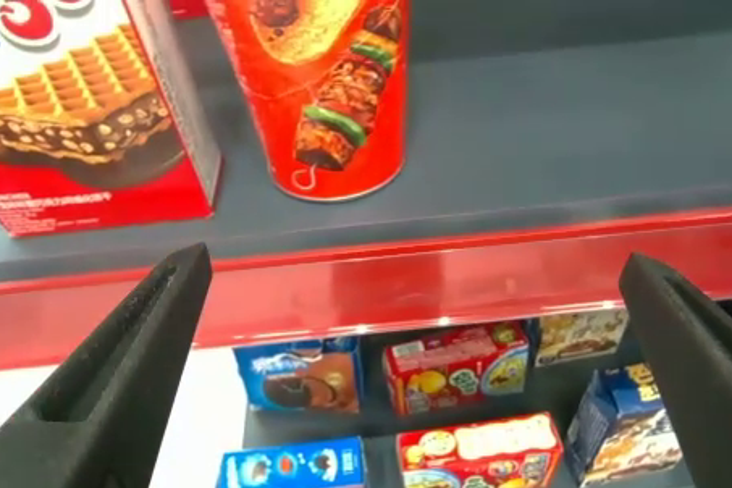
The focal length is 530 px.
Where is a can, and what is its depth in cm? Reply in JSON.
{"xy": [317, 50], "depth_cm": 18.7}
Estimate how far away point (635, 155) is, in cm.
23.4
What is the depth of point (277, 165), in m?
0.231
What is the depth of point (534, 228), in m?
0.219
